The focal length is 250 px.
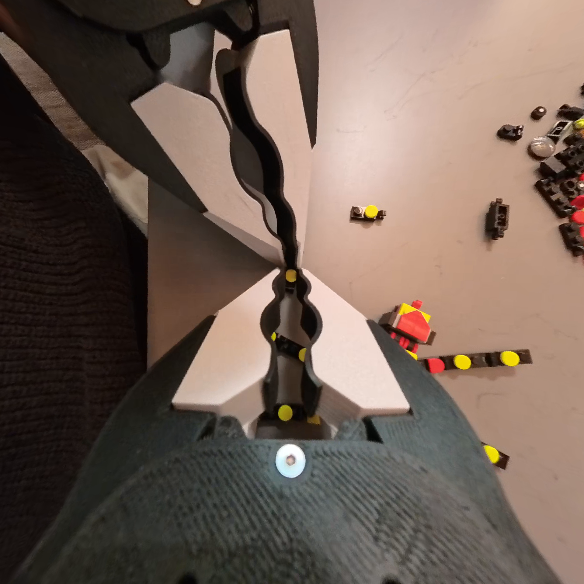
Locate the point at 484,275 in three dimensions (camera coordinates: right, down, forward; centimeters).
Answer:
(12.3, -1.1, 15.6)

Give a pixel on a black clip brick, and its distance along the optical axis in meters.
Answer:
(497, 218), 0.155 meters

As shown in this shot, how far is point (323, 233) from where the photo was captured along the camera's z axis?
0.164m

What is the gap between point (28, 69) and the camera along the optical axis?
1.046 meters

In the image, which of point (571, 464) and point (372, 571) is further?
point (571, 464)

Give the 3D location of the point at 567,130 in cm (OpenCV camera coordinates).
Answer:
(18.8, -11.0, 16.7)

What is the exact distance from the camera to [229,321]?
92mm

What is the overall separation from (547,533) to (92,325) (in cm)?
27.5

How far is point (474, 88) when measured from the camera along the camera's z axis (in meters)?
0.177

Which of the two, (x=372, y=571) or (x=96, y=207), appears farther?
(x=96, y=207)

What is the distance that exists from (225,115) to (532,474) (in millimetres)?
236

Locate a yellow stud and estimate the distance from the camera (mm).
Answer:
(366,212), 159 mm

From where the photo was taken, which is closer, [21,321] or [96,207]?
[21,321]

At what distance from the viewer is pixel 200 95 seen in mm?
85

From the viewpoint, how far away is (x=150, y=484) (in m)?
0.046

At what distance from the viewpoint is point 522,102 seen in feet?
0.572

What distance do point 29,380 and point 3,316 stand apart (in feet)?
0.106

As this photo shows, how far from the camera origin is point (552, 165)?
6.25 inches

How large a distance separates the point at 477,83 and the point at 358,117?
90 millimetres
